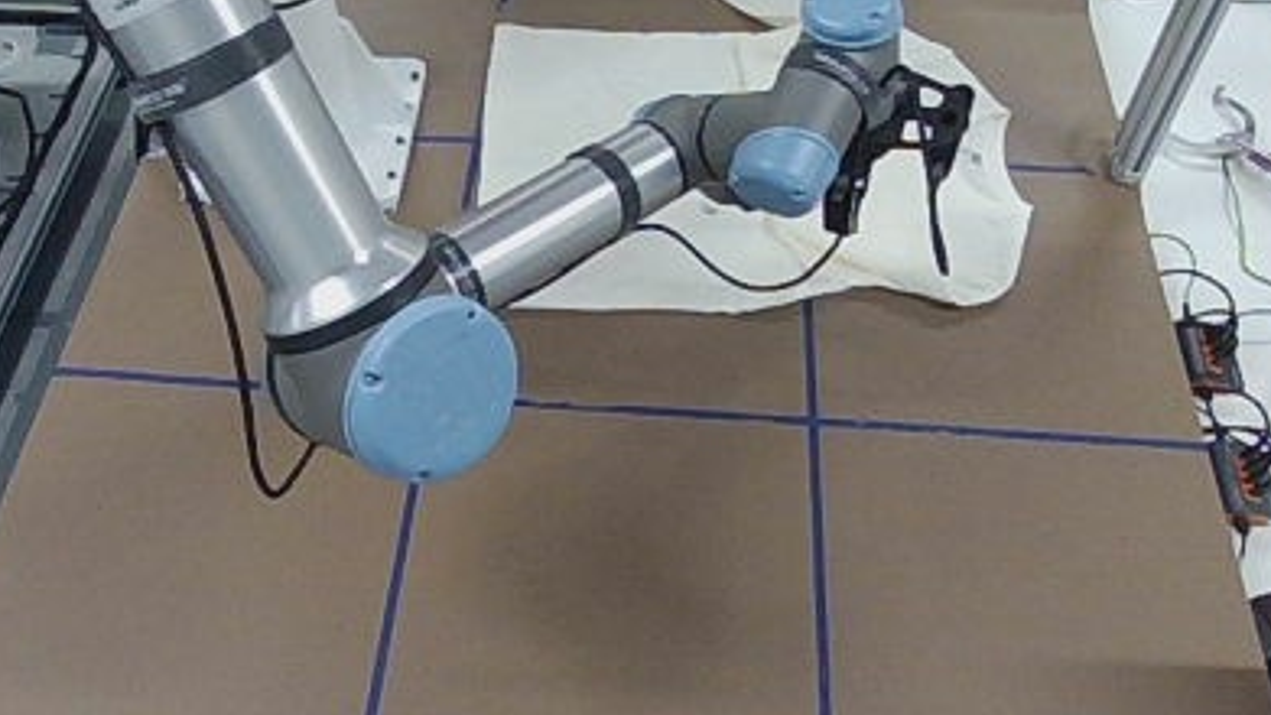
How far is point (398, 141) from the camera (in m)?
1.457
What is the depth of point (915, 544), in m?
1.157
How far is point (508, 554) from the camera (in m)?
1.147
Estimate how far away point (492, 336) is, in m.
0.730
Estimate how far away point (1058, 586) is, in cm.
113.1
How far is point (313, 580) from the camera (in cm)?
113.3
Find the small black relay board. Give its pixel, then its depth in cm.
(1210, 349), 138.2 cm
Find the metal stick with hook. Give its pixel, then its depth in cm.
(1243, 144), 162.9 cm
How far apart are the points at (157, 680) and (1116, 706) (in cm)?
85.2
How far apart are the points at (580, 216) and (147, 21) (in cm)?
40.0
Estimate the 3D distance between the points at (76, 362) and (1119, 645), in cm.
108.2
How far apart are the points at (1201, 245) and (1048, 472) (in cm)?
53.9
